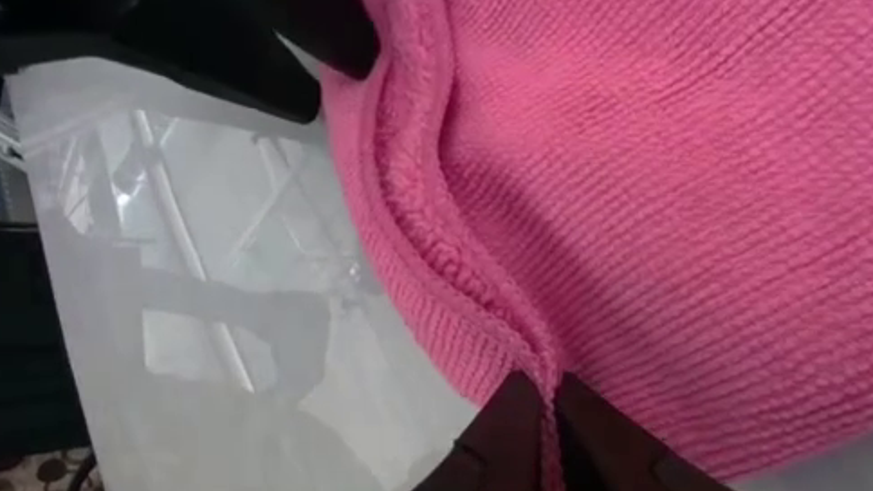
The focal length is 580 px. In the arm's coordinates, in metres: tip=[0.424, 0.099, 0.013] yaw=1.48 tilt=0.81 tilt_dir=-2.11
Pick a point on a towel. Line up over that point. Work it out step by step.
Towel: pixel (702, 170)
Where the gripper would land: (572, 383)
Error right in the picture ~ 0.024 m
Error up in the picture ~ 0.040 m
Picture right, in the arm's axes = (cos(yaw), sin(yaw)) = (cos(1.48), sin(1.48)) = (0.091, 0.996)
Picture up, in the arm's axes = (-sin(yaw), cos(yaw)) = (-0.996, 0.091)
Move = error right * picture right + error up * picture up = 0.024 * (0.091, 0.996) + 0.040 * (-0.996, 0.091) = (-0.038, 0.028) m
New position = tip + move = (0.424, 0.099) + (-0.038, 0.028) = (0.386, 0.127) m
Length of the move = sqrt((-0.038)**2 + 0.028**2) = 0.047 m
Lined up before the move (within 0.02 m)? 0.047 >= 0.02, so no
